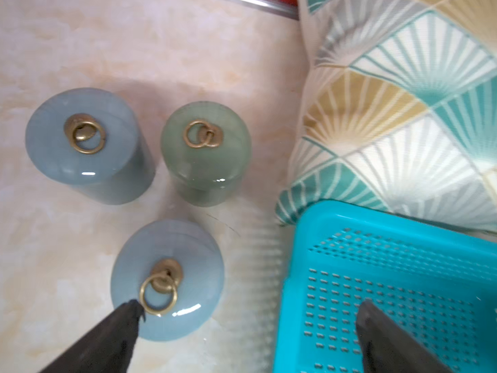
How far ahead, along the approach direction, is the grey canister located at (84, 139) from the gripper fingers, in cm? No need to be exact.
11 cm
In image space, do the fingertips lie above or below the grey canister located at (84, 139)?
Below
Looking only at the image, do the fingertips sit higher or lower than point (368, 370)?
Higher
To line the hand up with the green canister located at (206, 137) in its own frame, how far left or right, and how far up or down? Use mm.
31 mm left and 35 mm up
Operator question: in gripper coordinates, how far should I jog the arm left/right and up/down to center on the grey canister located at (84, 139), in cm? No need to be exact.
12 cm left and 4 cm up
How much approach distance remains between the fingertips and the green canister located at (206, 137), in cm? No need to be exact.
12 cm
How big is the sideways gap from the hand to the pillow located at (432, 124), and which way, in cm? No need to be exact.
14 cm right
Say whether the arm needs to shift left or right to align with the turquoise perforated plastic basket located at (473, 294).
Right
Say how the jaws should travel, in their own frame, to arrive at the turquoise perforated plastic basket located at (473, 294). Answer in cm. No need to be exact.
31 cm right, 18 cm down and 15 cm forward
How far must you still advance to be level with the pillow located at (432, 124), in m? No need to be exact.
0.11 m
